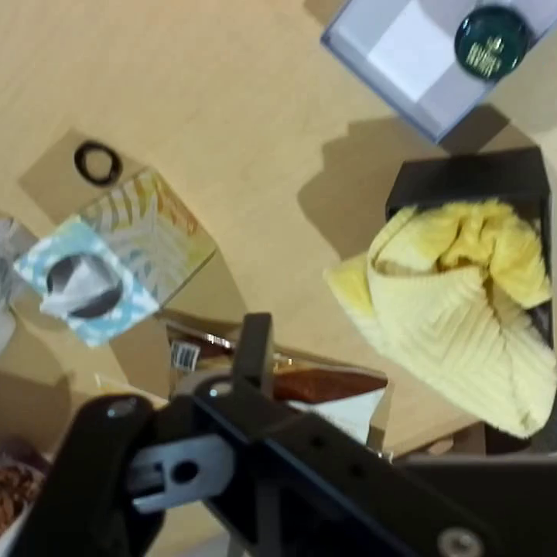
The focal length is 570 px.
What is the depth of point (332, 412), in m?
0.668
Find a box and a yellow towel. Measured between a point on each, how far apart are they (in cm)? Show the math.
Box: at (503, 176), depth ≈ 45.0 cm
Yellow towel: at (445, 281), depth ≈ 45.6 cm
Gap in the image plane ≈ 9.4 cm
Depth gap = 45.6 - 45.0 = 0.6 cm
Total distance = sqrt(gap in the image plane^2 + depth gap^2) = sqrt(9.4^2 + 0.6^2) = 9.4 cm
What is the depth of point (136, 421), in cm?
10.3
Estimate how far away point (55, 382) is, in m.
0.836
